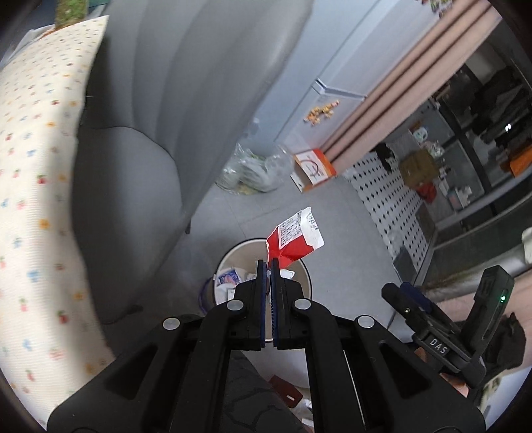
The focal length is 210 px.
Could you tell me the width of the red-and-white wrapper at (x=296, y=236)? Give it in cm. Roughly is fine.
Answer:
4 centimeters.
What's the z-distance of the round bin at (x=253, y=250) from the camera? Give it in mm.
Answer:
513 millimeters.
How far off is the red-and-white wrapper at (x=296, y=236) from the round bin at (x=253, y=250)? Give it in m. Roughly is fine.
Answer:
0.38 meters.
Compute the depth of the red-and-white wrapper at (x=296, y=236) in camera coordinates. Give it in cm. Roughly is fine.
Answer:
15 centimeters.
